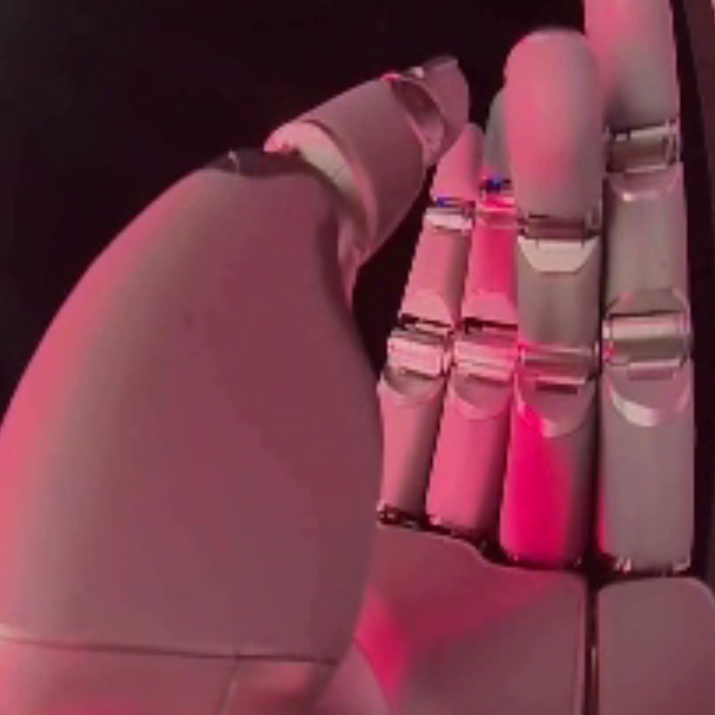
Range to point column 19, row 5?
Approx. 861 millimetres.
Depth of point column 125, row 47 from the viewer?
Approx. 719 millimetres.
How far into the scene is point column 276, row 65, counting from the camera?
Approx. 629 millimetres.
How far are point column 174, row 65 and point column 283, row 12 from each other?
Approx. 199 millimetres.
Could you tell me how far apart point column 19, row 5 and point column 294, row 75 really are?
Approx. 881 millimetres.
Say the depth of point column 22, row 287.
Approx. 682 millimetres.
